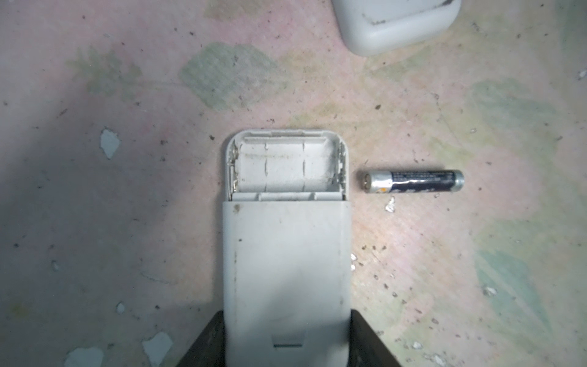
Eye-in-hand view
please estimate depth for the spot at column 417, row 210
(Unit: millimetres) around 101 mm
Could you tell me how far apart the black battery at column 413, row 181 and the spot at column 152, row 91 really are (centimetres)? around 12.8 cm
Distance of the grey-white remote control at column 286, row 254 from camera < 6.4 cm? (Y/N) N
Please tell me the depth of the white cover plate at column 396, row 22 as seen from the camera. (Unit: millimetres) around 91 mm
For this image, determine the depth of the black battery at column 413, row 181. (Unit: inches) around 3.6 in
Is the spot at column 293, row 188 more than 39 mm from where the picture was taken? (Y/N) Y
